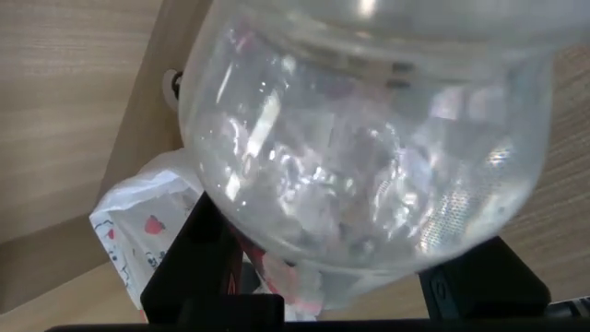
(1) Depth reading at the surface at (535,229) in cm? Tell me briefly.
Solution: About 21.5 cm.
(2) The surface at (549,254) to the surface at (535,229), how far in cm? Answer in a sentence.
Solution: My estimate is 2.0 cm.
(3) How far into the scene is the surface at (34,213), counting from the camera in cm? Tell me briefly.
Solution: Maybe 62.3 cm.
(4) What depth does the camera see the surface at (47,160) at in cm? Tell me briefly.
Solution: Roughly 50.7 cm from the viewpoint.
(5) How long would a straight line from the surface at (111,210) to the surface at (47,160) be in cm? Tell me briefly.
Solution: Somewhere around 21.0 cm.
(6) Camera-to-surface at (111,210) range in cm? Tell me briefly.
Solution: Maybe 40.6 cm.
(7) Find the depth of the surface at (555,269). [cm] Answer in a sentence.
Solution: The camera is 21.3 cm from the surface at (555,269).
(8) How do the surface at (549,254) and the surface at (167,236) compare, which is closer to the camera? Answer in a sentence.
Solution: It's the surface at (549,254).
